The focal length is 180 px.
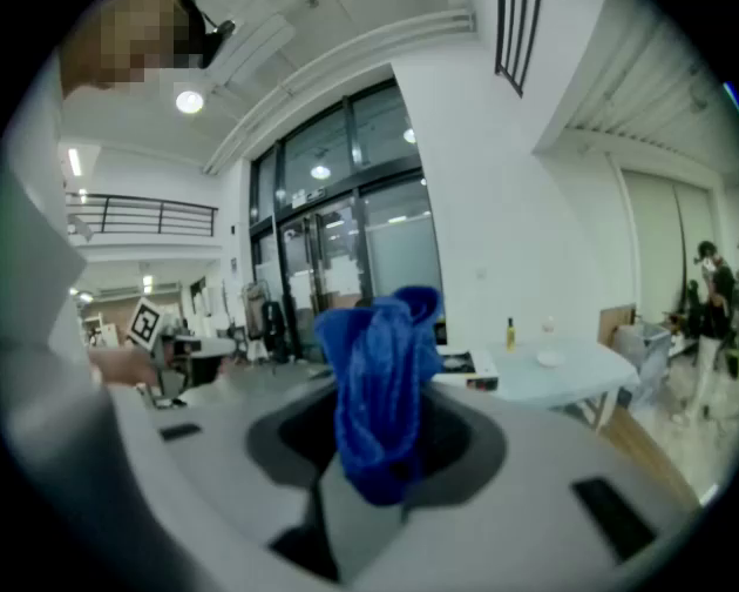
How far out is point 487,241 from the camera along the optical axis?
4.619ft

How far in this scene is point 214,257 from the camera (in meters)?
3.39

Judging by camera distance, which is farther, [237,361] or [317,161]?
[237,361]

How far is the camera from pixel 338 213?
7.855 ft

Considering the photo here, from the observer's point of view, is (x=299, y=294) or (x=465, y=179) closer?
(x=465, y=179)

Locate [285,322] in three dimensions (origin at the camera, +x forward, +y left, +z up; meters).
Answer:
(3.013, 1.515, -0.481)

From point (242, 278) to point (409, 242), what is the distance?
128.13 inches

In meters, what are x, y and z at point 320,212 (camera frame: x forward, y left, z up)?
(2.479, 0.747, 1.272)

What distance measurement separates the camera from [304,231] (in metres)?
2.64

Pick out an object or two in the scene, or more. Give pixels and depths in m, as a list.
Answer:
- small bottle (509, 334): 0.874 m
- cloth (380, 390): 0.071 m
- stove (465, 368): 0.707 m

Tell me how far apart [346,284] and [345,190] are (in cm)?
131.1

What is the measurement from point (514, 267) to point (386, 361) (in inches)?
72.57

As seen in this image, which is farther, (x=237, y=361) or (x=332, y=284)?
(x=237, y=361)

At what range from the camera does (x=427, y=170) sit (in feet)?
5.04

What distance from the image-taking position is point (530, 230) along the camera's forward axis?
120.5 centimetres

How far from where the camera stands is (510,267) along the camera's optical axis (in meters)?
1.34

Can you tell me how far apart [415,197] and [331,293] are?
1751 millimetres

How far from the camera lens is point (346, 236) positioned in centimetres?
238.2
